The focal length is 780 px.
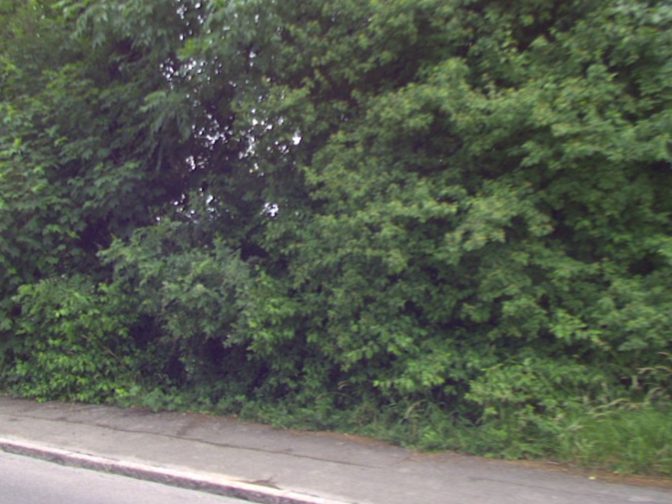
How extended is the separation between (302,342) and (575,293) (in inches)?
105

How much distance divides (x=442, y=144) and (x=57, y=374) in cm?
548

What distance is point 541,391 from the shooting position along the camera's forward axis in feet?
22.9

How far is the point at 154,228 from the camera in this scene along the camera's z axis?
9.31m

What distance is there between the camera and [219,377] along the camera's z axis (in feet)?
30.1

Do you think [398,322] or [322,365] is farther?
[322,365]

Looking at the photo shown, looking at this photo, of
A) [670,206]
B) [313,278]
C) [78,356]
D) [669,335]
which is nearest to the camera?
[669,335]

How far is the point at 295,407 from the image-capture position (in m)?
8.34

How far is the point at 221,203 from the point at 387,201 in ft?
9.36

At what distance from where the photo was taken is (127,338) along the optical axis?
958 cm

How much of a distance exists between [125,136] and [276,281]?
3.31 meters

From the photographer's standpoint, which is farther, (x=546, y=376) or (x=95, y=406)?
(x=95, y=406)

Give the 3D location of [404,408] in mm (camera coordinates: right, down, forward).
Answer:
(662, 1536, 7989)

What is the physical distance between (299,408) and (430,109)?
3.27m

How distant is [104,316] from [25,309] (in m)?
1.24

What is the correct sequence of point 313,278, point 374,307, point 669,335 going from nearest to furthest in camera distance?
point 669,335 → point 374,307 → point 313,278

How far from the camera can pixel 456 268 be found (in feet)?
24.8

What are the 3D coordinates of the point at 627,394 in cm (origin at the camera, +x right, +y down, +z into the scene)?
(240, 118, 709)

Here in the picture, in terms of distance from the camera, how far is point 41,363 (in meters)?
9.74

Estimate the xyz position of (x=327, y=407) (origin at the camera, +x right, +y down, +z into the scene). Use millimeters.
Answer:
(-106, 1604, 8306)

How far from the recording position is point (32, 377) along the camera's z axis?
33.8 ft

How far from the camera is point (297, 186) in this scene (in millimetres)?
8449

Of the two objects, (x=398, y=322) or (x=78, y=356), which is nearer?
(x=398, y=322)
